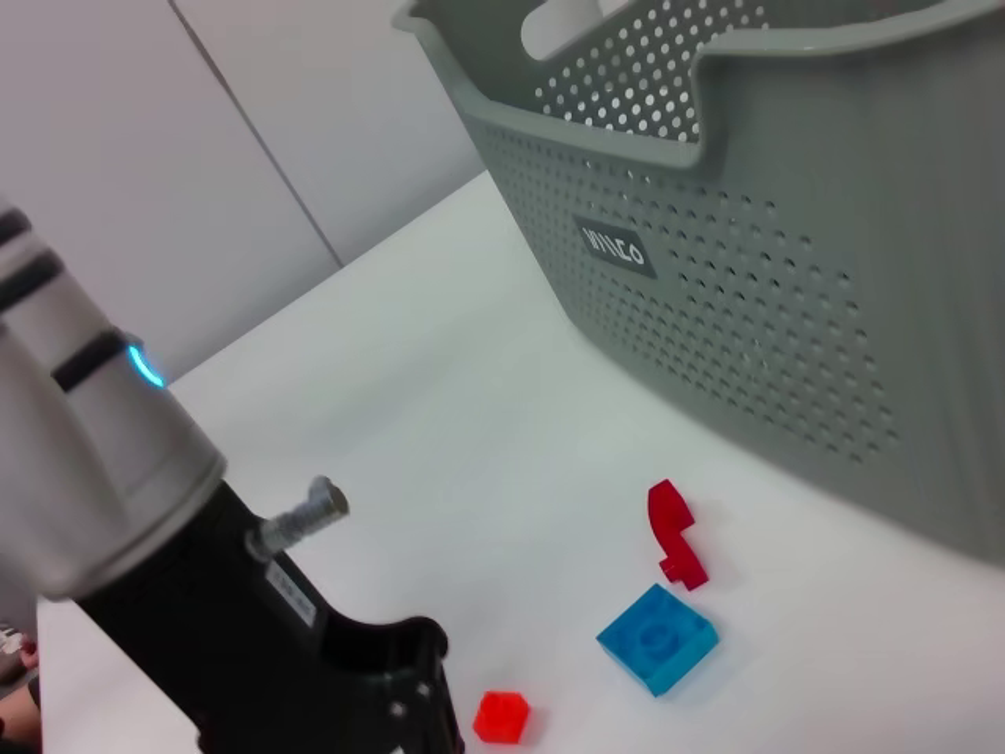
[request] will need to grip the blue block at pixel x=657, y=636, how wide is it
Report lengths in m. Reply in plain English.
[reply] The blue block at pixel x=657, y=636 is roughly 0.03 m across.
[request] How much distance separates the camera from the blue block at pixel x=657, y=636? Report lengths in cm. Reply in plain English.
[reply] From the lens, the blue block at pixel x=657, y=636 is about 34 cm away.
